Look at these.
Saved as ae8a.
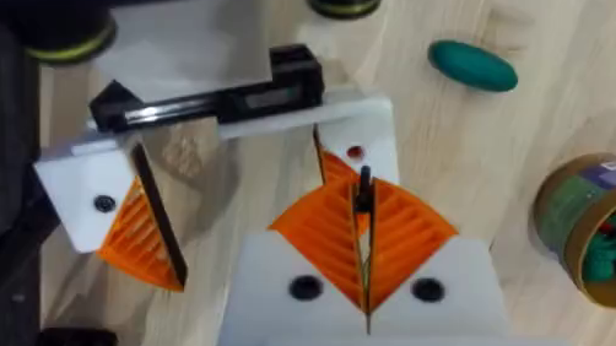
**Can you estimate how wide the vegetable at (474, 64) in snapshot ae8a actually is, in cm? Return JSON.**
{"result_cm": 3.4}

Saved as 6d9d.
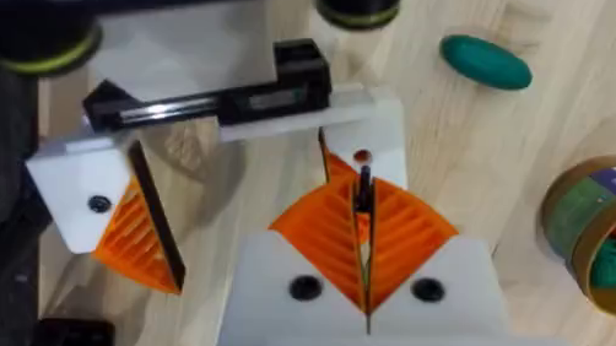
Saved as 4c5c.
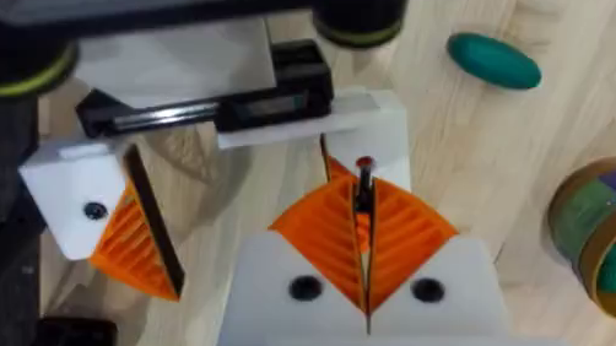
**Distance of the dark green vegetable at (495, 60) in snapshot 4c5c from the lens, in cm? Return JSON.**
{"result_cm": 37.2}

